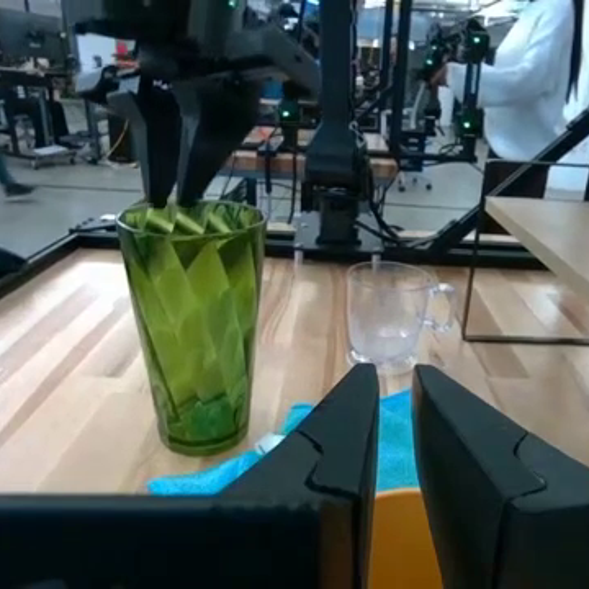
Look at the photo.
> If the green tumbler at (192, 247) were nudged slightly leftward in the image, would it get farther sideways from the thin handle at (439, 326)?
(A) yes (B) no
(A) yes
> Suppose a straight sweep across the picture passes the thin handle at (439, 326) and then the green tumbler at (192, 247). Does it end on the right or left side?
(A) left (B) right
(A) left
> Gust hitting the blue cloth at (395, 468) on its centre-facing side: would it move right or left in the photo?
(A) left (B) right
(B) right
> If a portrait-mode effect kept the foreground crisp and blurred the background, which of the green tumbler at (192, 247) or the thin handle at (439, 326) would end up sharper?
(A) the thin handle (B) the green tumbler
(B) the green tumbler
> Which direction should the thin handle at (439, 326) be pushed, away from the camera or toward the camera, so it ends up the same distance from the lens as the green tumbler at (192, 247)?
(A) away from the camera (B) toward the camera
(B) toward the camera
